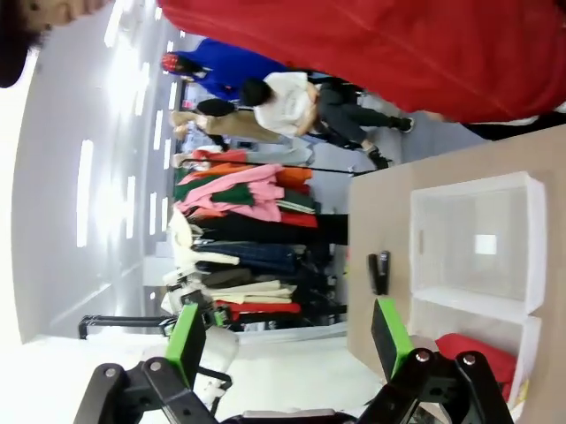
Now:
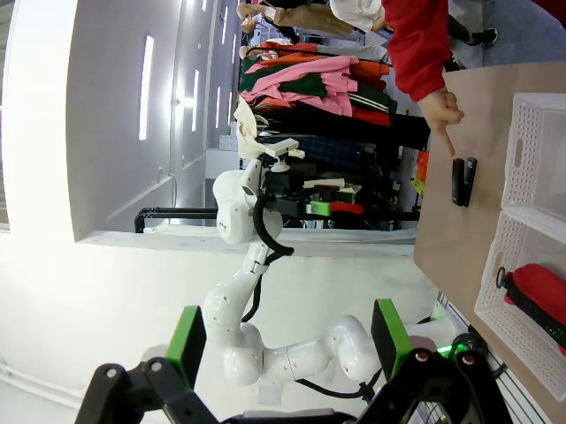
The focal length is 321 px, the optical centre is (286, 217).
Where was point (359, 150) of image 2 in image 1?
[290, 252]
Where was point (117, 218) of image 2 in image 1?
[60, 324]
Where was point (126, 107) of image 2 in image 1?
[67, 213]
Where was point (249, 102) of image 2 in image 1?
[184, 212]
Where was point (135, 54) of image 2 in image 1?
[76, 159]
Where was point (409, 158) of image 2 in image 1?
[340, 254]
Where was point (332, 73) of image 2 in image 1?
[259, 182]
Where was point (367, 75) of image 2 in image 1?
[292, 181]
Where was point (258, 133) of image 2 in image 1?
[193, 242]
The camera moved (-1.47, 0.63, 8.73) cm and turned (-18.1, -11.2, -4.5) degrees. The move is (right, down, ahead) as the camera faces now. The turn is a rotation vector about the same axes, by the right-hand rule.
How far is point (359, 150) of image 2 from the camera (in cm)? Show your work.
Match in image 1: (290, 252)
Lens distortion: small
Without the rotation = (290, 252) rotated by (18.1, 11.2, 4.5) degrees = (356, 152)
Shift in x = 356 - 359 = -3 px, too small to triangulate
Depth by eye ≈ 183.0 cm
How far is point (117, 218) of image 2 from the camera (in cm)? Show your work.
Match in image 1: (60, 324)
Lens distortion: too large to triangulate
Depth by eye ≈ 225.4 cm
